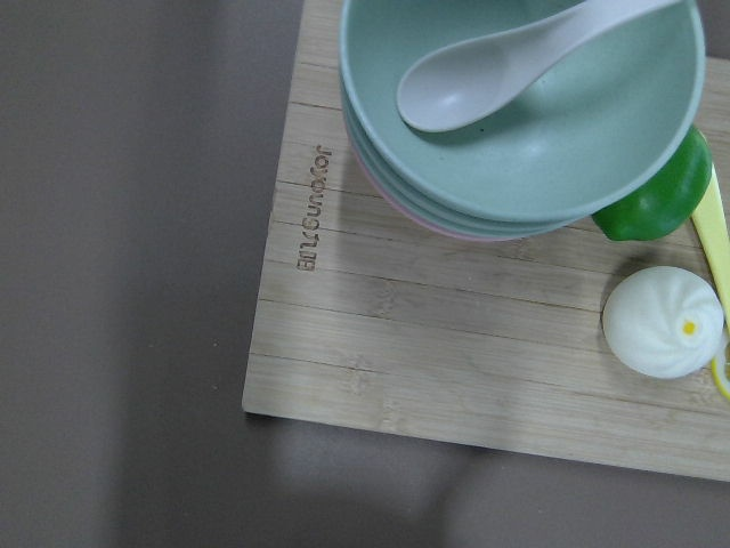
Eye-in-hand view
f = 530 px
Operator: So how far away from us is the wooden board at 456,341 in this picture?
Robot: About 298 mm.
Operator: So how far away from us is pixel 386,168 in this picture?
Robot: About 202 mm.
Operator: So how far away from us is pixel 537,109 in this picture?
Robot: About 244 mm.
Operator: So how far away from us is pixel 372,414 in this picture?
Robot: About 298 mm.
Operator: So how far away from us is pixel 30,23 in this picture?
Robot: About 311 mm.
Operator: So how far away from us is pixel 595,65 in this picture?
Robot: About 234 mm.
